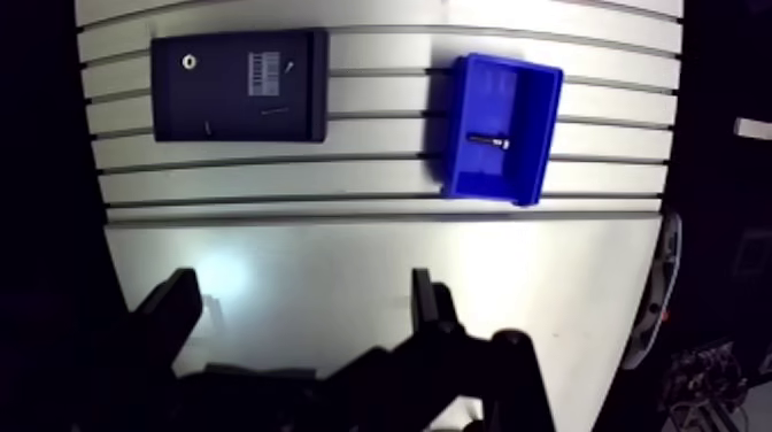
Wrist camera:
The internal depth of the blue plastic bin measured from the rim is 7.2 cm.
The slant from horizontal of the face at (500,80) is 2 degrees.
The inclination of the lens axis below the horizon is 69 degrees.
